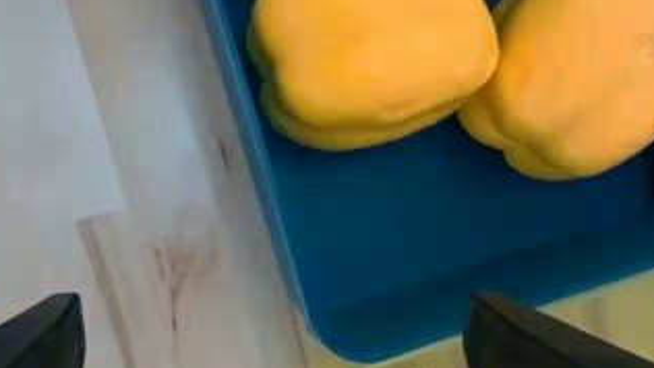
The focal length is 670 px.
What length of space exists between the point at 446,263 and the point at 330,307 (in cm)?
5.4

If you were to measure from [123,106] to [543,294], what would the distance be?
0.173 metres

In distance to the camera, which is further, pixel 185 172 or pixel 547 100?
pixel 185 172

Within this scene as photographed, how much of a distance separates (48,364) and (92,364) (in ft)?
0.613

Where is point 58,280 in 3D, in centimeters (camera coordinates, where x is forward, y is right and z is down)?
(25.3, -10.7, 3.8)

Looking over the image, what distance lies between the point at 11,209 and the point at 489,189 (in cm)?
20.1

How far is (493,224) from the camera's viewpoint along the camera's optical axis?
0.995 ft

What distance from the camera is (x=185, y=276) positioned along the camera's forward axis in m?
0.267

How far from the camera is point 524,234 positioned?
1.005ft

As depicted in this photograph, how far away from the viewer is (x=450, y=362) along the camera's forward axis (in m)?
0.293

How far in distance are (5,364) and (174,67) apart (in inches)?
8.45

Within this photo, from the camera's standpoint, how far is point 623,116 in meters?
0.248

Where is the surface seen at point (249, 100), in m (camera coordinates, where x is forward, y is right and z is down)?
(0.218, -0.026, -0.027)

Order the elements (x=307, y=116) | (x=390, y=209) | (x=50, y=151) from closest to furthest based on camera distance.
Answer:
(x=307, y=116)
(x=50, y=151)
(x=390, y=209)

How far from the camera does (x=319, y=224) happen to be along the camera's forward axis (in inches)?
11.16

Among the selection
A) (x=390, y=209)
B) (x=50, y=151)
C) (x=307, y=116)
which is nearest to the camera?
(x=307, y=116)

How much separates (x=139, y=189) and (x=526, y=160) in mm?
153

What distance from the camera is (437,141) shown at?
0.985ft

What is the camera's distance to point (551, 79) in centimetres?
24.5

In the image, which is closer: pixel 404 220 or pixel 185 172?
pixel 185 172

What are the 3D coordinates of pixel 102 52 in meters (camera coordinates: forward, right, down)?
(0.266, -0.092, -0.054)

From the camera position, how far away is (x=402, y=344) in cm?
22.3

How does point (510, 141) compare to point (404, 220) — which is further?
point (404, 220)
